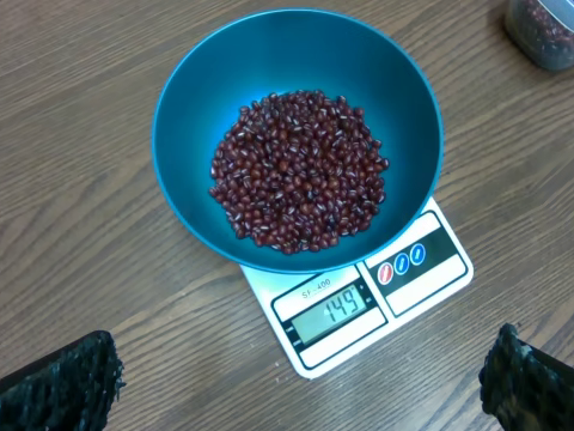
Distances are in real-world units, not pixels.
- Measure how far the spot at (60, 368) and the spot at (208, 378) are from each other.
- Straight line: 9 inches.
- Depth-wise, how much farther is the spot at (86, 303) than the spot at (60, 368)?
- 9 inches.
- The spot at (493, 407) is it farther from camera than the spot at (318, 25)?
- No.
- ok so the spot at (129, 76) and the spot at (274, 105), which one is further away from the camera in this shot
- It would be the spot at (129, 76).
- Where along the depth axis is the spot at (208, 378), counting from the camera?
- Around 11 inches.
